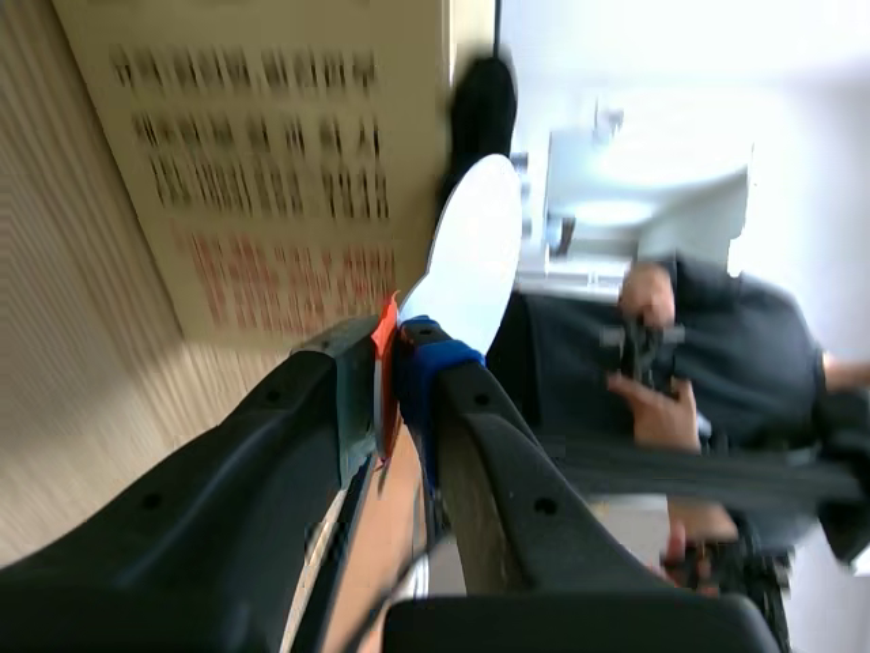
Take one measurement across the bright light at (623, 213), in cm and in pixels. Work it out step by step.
Physical size ≈ 47.1 cm
Edge pixels: (574, 213), (653, 213)
Size in the image = 653 − 574 = 79 px
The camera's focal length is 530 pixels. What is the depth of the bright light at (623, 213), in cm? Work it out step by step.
Distance = focal length × physical size / size in the image = 530 × 47.1 / 79 = 316.0 cm
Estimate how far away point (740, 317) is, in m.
1.013
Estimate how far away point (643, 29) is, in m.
2.145
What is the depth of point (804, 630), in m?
2.518
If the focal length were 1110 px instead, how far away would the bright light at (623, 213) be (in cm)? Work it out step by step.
Distance = focal length × physical size / size in the image = 1110 × 47.1 / 79 = 661.8 cm
